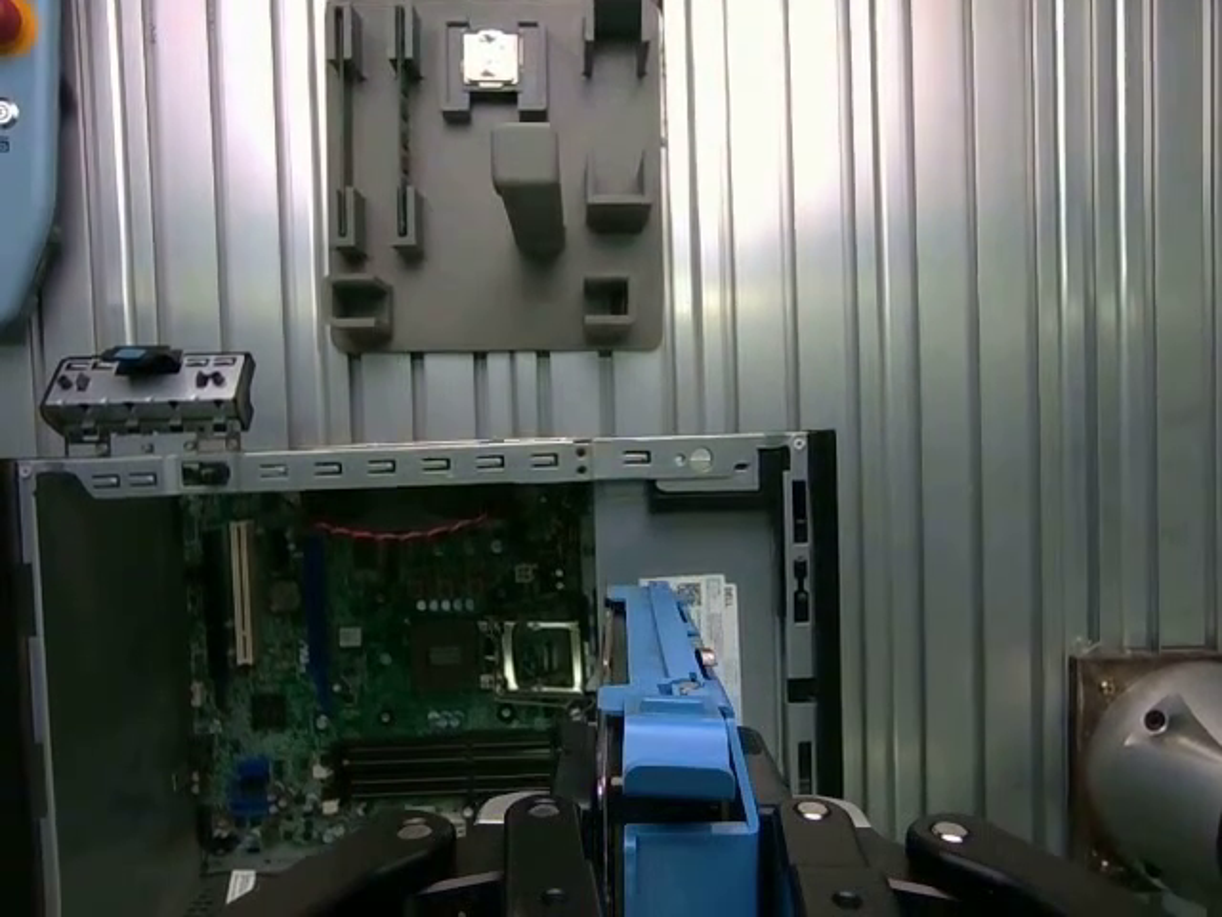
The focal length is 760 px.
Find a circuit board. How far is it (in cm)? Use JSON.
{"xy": [392, 648], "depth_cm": 46.2}
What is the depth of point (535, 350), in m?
0.47
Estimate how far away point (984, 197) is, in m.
0.49
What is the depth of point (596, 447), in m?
0.31
